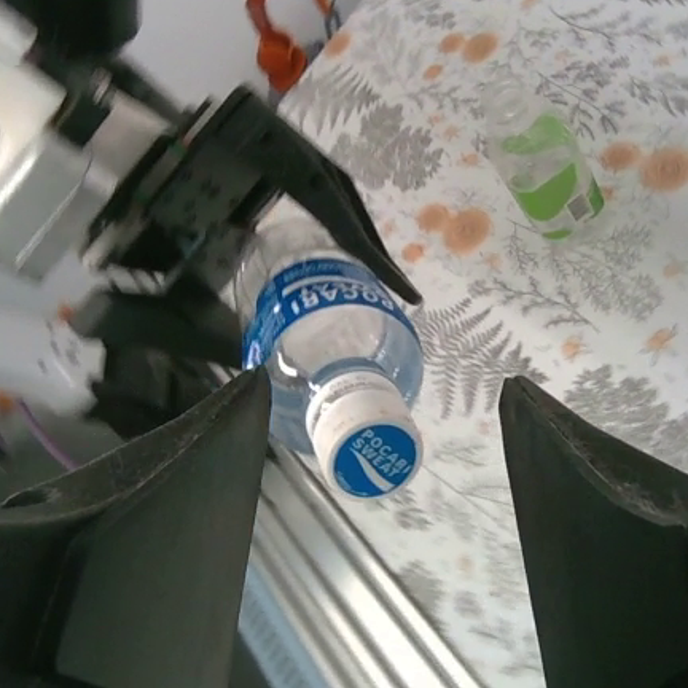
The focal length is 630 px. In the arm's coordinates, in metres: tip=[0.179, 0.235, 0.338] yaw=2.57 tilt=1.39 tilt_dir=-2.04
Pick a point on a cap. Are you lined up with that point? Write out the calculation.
Cap: at (367, 451)
Spot straight below the gripper: (648, 544)
Gap right in the picture ≈ -0.018 m
Gap up in the picture ≈ -0.008 m, ignoring height (the point only appears above the landing spot because of the viewpoint)
Picture right, in the arm's axes = (cos(yaw), sin(yaw)) = (cos(2.57), sin(2.57)) = (-0.841, 0.541)
Picture up, in the arm's axes = (-sin(yaw), cos(yaw)) = (-0.541, -0.841)
Move = gap right × picture right + gap up × picture up = -0.018 × (-0.841, 0.541) + (-0.008) × (-0.541, -0.841) = (0.019, -0.003) m
Goal = tip + move = (0.179, 0.235) + (0.019, -0.003) = (0.198, 0.232) m
Length of the move = √(0.019² + (-0.003)²) = 0.019 m
Lined up (within 0.02 m)? 0.019 < 0.02, so yes
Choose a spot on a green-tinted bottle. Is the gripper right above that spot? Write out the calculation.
Green-tinted bottle: at (548, 172)
Spot straight below the gripper: (648, 544)
Gap right in the picture ≈ -0.004 m
Gap up in the picture ≈ 0.228 m
Picture right, in the arm's axes = (cos(yaw), sin(yaw)) = (cos(2.57), sin(2.57)) = (-0.841, 0.541)
Picture up, in the arm's axes = (-sin(yaw), cos(yaw)) = (-0.541, -0.841)
Move = gap right × picture right + gap up × picture up = -0.004 × (-0.841, 0.541) + 0.228 × (-0.541, -0.841) = (-0.120, -0.194) m
Goal = tip + move = (0.179, 0.235) + (-0.120, -0.194) = (0.059, 0.041) m
Length of the move = √((-0.120)² + (-0.194)²) = 0.228 m
Lined up (within 0.02 m)? 0.228 ≥ 0.02, so no
